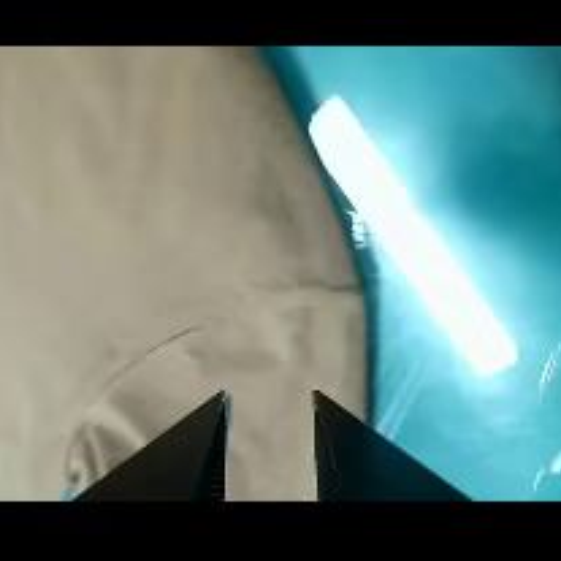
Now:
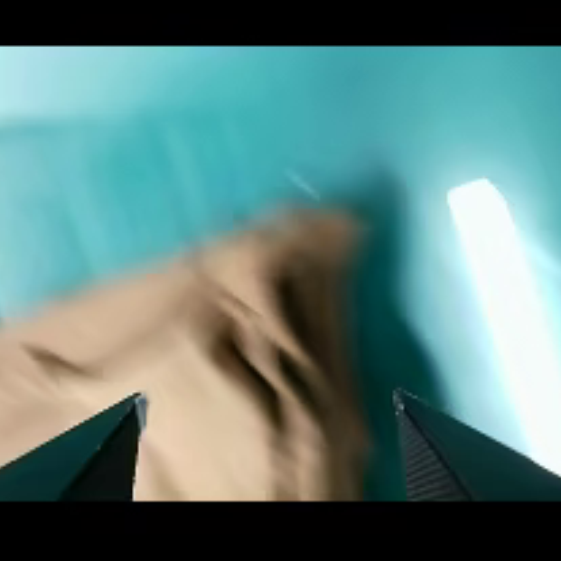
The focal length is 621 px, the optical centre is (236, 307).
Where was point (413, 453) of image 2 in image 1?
on the gripper
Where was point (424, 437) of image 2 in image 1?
on the gripper
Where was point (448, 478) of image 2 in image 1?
on the gripper
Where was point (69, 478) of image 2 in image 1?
on the gripper
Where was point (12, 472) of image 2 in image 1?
on the gripper
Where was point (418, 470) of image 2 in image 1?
on the gripper
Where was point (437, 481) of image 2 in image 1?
on the gripper
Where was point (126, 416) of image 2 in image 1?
on the gripper
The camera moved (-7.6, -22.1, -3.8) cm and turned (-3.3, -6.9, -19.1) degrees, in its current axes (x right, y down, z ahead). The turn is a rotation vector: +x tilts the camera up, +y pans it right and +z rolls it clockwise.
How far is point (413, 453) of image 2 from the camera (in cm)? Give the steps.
Same point in image 1: it moves with the camera, so can't triangulate
Depth ≈ 17.7 cm
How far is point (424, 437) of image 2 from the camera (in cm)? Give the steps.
Same point in image 1: it moves with the camera, so can't triangulate
Depth ≈ 16.6 cm
